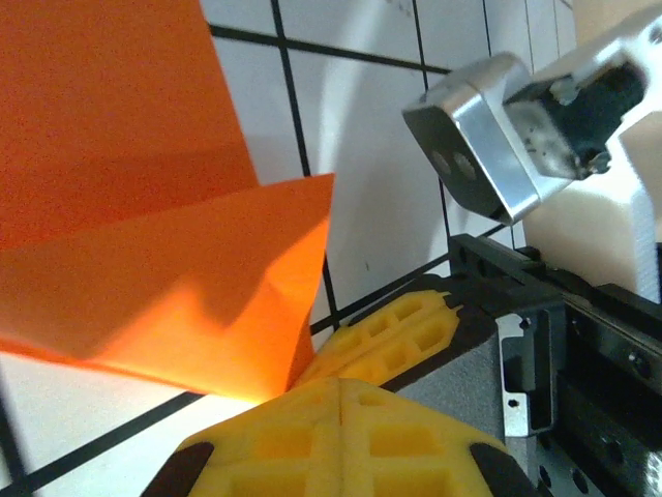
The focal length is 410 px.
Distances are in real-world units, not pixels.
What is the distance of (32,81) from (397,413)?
0.102 m

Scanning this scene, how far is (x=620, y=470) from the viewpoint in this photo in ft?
0.325

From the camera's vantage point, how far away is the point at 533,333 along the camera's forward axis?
11.4 centimetres

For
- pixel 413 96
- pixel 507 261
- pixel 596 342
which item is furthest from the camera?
pixel 413 96

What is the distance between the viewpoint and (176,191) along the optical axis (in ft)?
0.361

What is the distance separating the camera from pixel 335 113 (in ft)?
0.524

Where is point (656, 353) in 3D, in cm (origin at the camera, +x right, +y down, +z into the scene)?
(7.4, 2.3, 9.2)

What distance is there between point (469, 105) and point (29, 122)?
0.331ft

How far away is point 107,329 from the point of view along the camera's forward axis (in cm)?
9.1

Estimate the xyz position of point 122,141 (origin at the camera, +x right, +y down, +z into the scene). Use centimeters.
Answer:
(-5.1, -2.7, 10.0)

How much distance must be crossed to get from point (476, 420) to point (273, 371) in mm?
61

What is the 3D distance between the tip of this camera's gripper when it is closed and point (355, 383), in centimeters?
1.0

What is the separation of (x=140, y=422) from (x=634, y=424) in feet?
0.390

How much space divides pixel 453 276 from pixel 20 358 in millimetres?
127

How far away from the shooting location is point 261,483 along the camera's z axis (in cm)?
5.9

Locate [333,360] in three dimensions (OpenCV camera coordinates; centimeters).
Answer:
(0.1, 3.6, 13.5)

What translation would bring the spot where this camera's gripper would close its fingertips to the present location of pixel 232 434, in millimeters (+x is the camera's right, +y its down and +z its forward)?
(-17, -4, -27)

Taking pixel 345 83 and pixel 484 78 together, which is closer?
pixel 484 78

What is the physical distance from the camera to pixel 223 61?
12.3 centimetres

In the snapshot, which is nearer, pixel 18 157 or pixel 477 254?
pixel 18 157

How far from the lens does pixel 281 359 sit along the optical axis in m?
0.131

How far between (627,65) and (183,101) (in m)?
0.110

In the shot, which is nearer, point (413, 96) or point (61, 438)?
point (61, 438)

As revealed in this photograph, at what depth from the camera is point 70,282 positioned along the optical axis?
3.41 inches

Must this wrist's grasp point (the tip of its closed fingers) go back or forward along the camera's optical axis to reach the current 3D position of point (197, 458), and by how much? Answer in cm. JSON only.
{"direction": "back", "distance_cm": 3.3}

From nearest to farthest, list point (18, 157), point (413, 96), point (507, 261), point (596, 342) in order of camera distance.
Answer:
1. point (18, 157)
2. point (596, 342)
3. point (507, 261)
4. point (413, 96)

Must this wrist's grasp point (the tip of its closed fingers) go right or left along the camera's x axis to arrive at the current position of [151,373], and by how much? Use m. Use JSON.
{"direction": "left", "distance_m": 0.044}
